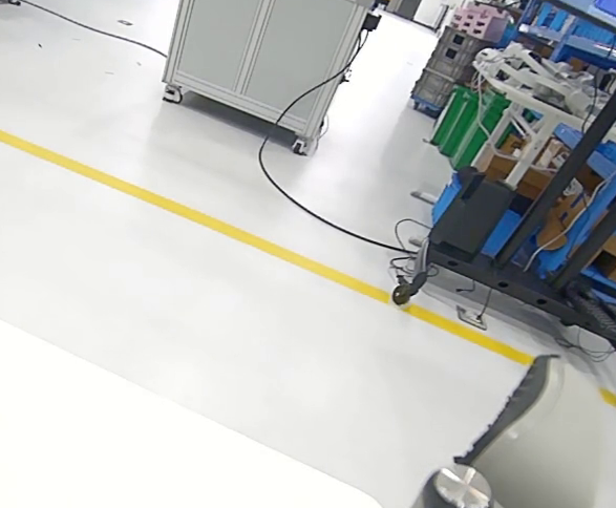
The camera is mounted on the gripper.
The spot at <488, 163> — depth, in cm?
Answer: Roughly 281.2 centimeters.
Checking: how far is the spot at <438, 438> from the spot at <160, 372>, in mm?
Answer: Roughly 787 millimeters.
